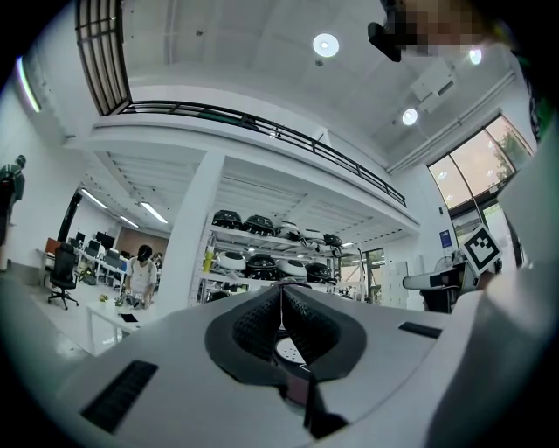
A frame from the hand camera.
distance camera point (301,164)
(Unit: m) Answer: 1.660 m
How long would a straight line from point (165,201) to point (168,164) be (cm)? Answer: 161.7 cm
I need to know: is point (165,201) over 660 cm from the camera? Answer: no
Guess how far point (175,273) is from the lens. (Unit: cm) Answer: 80.9 cm
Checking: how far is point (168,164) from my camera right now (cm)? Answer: 167.9 cm
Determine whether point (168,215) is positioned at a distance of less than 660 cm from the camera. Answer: yes
